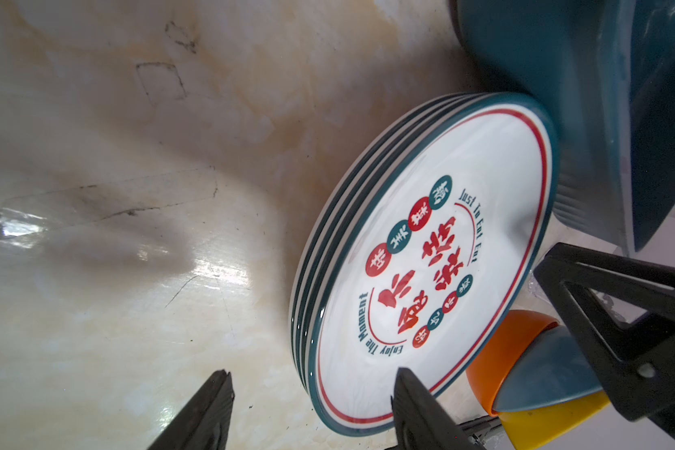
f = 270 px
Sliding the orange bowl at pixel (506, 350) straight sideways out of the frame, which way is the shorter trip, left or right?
Right.
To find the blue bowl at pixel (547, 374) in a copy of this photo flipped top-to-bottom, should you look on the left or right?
Right.
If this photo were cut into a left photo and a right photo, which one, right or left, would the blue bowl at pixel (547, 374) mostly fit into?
Right.
